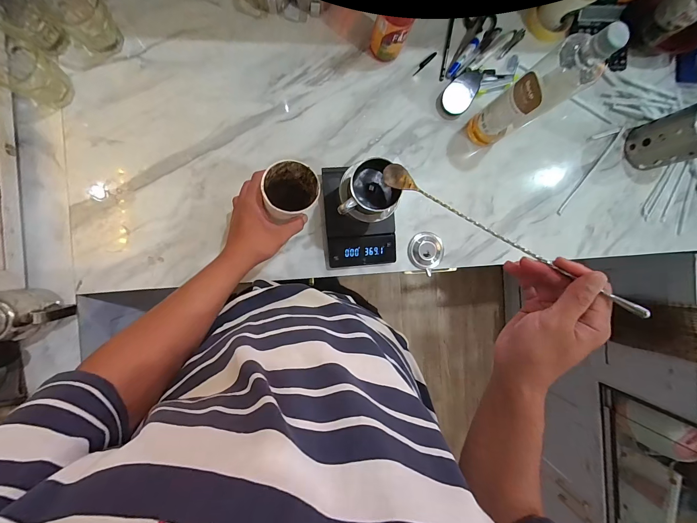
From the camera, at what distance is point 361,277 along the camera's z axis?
1405mm

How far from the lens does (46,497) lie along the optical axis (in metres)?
0.163

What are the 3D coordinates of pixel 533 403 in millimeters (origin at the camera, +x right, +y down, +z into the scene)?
(182, 140, 297)

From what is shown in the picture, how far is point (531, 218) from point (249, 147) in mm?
585

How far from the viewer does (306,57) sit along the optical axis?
560 millimetres

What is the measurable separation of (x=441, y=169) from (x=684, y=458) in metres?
1.109

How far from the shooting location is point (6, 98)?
459 millimetres

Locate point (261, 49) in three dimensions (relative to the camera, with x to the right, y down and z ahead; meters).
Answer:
(-0.158, -0.384, 0.548)

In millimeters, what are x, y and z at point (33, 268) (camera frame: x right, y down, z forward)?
(-529, 11, 507)

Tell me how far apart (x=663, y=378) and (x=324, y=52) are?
1.188m

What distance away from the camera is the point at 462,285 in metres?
1.504

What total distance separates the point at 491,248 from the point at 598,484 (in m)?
1.101

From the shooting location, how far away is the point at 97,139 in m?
0.512

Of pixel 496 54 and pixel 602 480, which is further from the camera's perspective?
pixel 602 480

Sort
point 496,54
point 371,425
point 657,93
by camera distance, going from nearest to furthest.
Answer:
point 371,425, point 496,54, point 657,93

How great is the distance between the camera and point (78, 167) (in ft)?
1.667

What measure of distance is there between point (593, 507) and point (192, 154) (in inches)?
65.57

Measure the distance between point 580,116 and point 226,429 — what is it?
83.8cm

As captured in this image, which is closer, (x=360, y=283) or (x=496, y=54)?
(x=496, y=54)

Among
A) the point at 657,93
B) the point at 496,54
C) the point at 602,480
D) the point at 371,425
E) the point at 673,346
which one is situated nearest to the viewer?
the point at 371,425

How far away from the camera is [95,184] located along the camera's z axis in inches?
20.15

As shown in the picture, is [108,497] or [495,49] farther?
[495,49]

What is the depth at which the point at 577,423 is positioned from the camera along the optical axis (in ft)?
3.776
